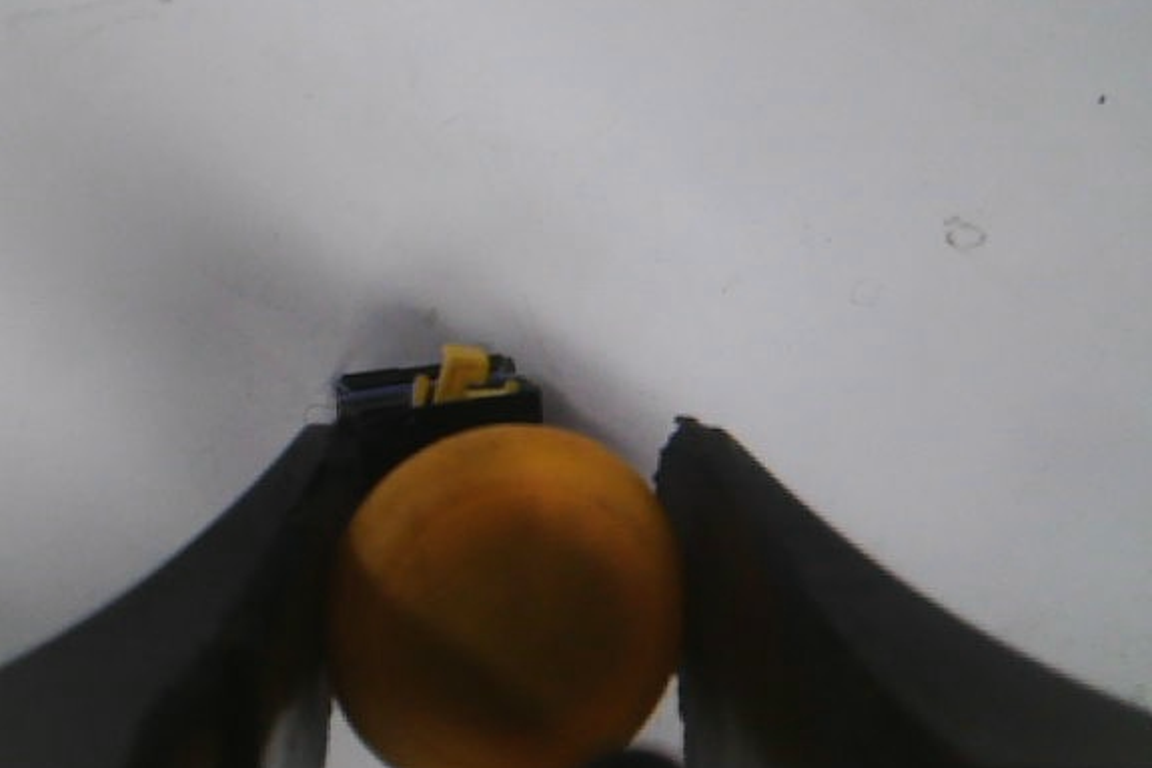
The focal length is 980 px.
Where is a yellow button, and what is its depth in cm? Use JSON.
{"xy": [507, 604], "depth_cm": 10.0}
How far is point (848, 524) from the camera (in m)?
0.193
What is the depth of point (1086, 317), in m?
0.203
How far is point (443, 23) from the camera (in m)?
0.174
